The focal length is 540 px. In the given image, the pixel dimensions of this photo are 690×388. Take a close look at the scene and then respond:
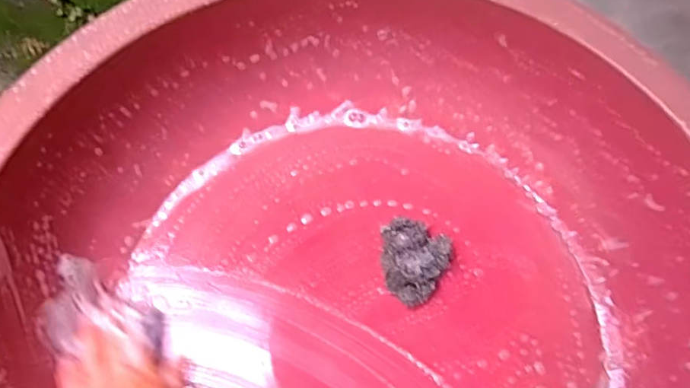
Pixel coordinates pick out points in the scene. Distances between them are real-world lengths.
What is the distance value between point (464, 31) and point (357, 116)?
144mm

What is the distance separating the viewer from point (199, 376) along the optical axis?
0.51 m

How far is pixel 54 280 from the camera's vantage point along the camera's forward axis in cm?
48.9

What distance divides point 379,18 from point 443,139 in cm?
14.7

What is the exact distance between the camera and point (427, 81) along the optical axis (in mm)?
583

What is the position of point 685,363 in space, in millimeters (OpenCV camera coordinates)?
(298, 148, 474)

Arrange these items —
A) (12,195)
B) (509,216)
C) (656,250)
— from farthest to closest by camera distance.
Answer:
(509,216) > (656,250) > (12,195)

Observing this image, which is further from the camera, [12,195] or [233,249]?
[233,249]

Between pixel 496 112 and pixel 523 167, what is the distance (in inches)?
2.56

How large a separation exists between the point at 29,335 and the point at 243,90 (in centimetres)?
30.2

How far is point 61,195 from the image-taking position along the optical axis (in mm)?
484

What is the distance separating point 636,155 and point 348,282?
296 mm

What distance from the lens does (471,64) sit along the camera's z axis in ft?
1.83

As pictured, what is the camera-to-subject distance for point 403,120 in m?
0.60

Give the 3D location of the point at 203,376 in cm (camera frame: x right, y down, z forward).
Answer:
(-13.2, 17.1, 50.5)

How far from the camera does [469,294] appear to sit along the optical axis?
0.54 metres

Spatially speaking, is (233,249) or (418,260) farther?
(233,249)

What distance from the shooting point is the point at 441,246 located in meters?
0.51

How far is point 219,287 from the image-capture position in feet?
1.75

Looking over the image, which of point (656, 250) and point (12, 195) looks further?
point (656, 250)

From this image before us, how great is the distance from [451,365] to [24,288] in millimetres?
389

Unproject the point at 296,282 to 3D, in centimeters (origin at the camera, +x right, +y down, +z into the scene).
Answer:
(-4.8, 8.8, 53.4)

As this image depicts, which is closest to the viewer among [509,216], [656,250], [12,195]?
[12,195]
